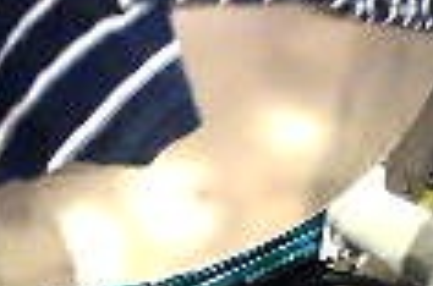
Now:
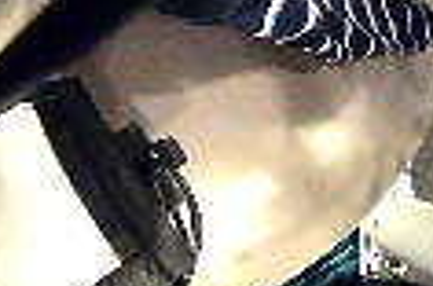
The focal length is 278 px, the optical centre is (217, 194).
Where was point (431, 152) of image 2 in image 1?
[404, 154]
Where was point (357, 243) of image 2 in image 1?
[321, 228]
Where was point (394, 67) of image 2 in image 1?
[391, 51]
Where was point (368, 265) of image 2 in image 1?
[328, 253]
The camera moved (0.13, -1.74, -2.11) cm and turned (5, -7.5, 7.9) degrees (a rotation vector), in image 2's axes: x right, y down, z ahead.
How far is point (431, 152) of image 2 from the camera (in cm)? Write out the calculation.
Same point in image 1: (404, 154)
Lens distortion: too large to triangulate
Depth ~ 162.1 cm
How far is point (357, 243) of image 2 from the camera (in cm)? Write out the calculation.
Same point in image 1: (321, 228)
Lens distortion: too large to triangulate
Depth ~ 38.3 cm
